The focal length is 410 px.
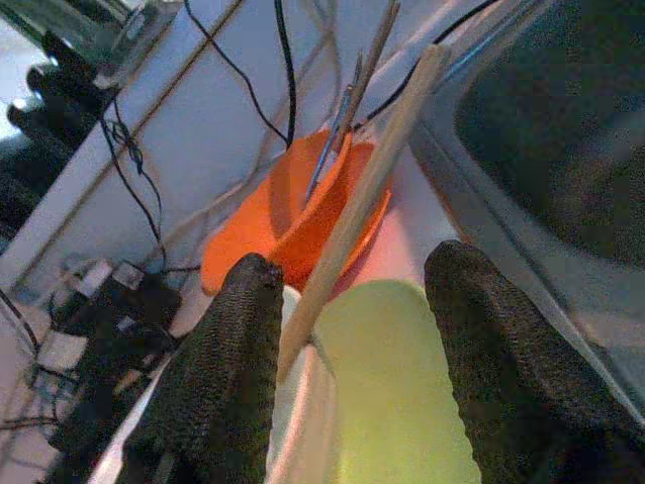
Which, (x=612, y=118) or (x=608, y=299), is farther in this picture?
(x=612, y=118)

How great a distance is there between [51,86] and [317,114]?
0.348 metres

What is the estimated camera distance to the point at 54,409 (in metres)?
0.563

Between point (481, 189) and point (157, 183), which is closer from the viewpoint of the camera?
point (481, 189)

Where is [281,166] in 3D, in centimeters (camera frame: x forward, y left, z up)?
(42.3, 4.3, 7.8)

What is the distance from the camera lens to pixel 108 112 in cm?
47.1

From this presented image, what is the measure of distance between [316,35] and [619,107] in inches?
12.36

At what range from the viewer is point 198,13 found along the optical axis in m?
0.425

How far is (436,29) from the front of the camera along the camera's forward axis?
44.9 centimetres

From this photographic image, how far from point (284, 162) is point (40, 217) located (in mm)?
370

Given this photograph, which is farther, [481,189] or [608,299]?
[481,189]

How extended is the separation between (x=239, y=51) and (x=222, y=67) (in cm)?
2.6

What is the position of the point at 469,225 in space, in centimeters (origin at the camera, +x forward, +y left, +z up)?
(24.4, -8.8, 0.9)

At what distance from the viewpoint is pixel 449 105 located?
0.375 metres

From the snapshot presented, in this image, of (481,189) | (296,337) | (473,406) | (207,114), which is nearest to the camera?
(473,406)

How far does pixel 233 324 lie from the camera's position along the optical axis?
0.072 metres

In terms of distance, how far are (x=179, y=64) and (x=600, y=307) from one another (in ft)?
1.497

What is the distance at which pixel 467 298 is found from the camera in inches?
3.12

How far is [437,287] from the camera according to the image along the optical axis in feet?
0.319

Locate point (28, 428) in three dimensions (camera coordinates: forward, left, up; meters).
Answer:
(0.546, 0.396, -0.252)

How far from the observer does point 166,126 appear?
49.1 cm

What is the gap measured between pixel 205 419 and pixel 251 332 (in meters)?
0.018

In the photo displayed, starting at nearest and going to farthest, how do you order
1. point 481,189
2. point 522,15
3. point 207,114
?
point 481,189 < point 522,15 < point 207,114
